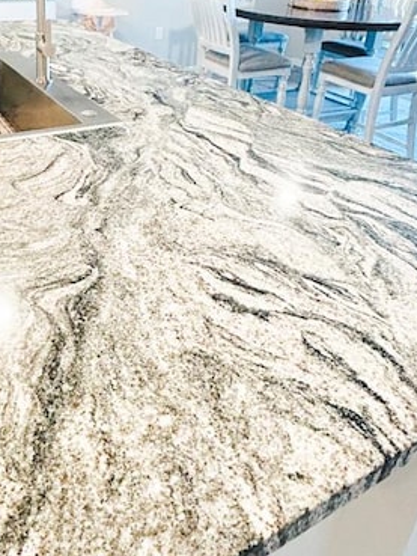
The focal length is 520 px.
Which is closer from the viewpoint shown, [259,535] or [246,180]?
[259,535]

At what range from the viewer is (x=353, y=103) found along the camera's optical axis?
13.8ft

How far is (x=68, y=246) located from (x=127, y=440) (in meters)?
0.30

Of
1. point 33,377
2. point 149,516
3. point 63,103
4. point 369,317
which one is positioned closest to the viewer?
point 149,516

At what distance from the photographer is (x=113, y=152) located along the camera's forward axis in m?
0.97

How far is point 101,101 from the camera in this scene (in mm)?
1219

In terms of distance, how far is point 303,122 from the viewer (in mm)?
1253

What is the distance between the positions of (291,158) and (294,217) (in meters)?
0.24

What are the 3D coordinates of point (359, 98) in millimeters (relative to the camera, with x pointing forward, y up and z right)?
(4276, 1482, 1209)

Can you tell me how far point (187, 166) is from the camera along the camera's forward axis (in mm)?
957

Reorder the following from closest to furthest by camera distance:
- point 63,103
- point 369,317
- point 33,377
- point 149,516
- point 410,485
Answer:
point 149,516, point 33,377, point 369,317, point 410,485, point 63,103

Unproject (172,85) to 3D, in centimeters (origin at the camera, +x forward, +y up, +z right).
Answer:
(138, 53, -10)

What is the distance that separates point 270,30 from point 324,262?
4.43 m

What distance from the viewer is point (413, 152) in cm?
354

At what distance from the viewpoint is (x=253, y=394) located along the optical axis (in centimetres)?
56

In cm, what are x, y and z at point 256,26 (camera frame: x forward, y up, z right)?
(345, 175, 35)

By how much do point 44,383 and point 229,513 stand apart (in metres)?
0.20

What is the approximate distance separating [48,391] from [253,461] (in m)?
0.19

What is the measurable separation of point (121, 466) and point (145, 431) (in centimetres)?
4

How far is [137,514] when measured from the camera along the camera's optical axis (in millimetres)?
451

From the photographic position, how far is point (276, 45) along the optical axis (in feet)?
12.9

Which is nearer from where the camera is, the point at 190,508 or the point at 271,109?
the point at 190,508

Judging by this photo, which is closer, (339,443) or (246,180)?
(339,443)
